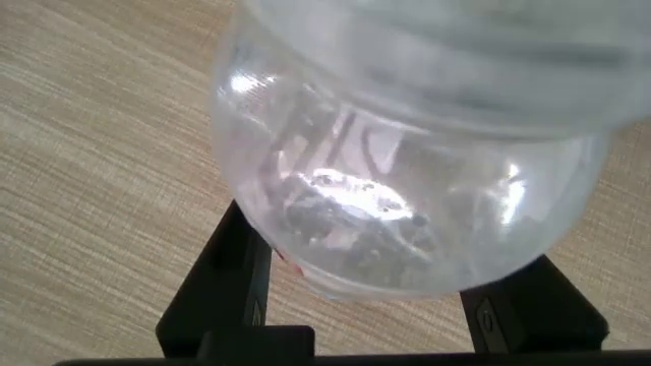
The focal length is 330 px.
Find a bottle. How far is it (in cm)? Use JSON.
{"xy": [419, 116], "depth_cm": 21.9}
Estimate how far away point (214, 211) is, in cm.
20.3
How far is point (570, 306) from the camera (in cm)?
7.1
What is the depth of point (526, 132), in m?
0.220
